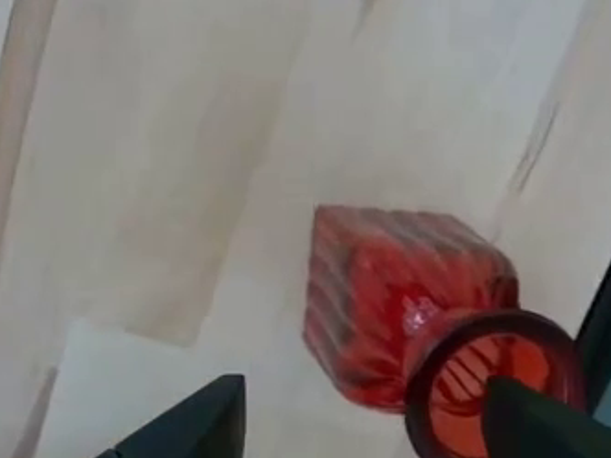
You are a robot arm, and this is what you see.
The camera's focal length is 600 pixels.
* **the red vase depth value:** 116 mm
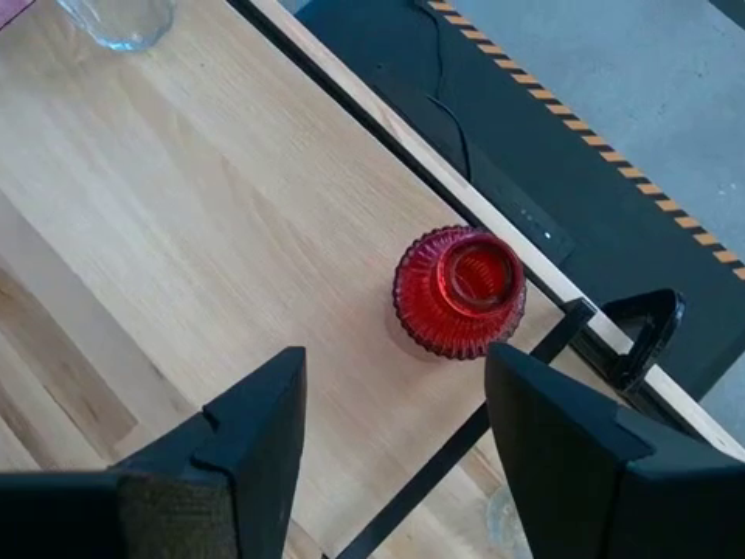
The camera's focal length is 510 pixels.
* **the red vase depth value:** 185 mm
